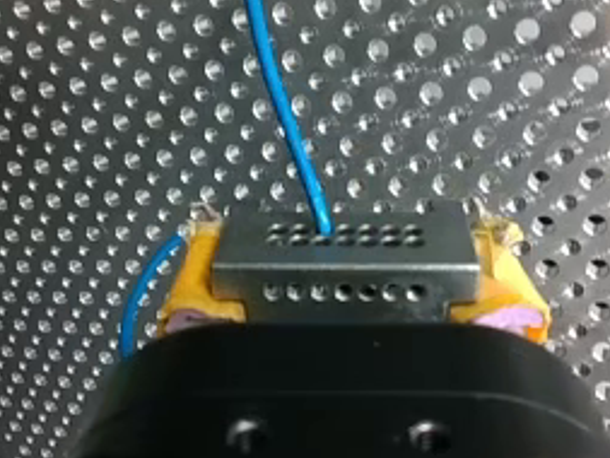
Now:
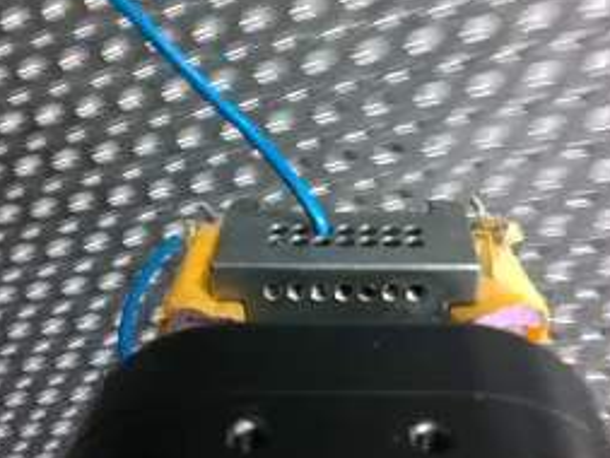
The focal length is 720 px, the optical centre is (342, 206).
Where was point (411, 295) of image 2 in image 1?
moved
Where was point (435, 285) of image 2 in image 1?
moved
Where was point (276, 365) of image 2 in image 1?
on the gripper
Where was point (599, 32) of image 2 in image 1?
out of view
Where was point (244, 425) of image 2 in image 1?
on the gripper
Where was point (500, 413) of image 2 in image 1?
on the gripper
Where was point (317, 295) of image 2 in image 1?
moved
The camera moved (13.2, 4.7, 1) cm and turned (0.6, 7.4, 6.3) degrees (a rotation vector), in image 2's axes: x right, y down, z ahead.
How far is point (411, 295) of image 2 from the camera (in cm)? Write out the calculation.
Same point in image 1: it moved, so can't triangulate
Estimated depth ≈ 12.0 cm
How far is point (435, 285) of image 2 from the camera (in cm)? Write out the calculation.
Same point in image 1: it moved, so can't triangulate
Estimated depth ≈ 11.8 cm
